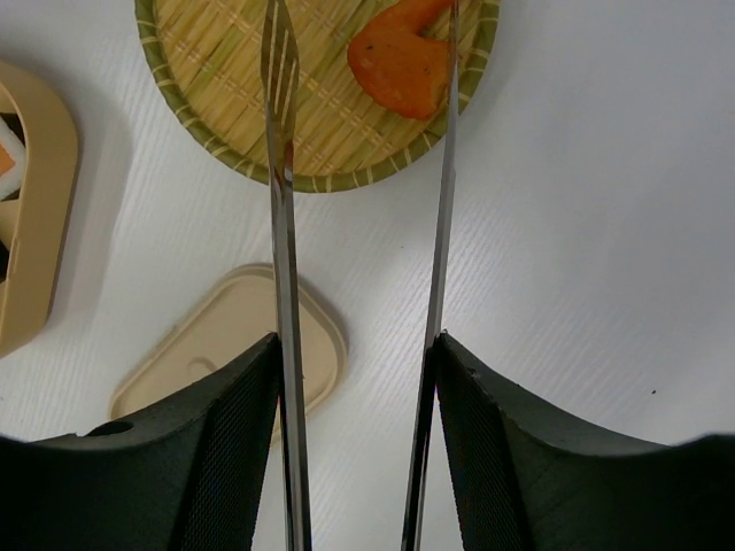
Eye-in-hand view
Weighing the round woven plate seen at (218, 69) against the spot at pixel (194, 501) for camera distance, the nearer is the spot at pixel (194, 501).
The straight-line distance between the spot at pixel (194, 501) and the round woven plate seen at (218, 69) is 0.224m.
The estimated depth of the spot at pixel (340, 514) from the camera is 0.331m.
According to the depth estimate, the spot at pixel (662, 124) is 0.233m from the camera.
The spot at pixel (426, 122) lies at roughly 0.228m from the camera.
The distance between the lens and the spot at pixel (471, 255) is 0.265m.
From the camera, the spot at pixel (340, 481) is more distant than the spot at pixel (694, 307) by 0.062m.
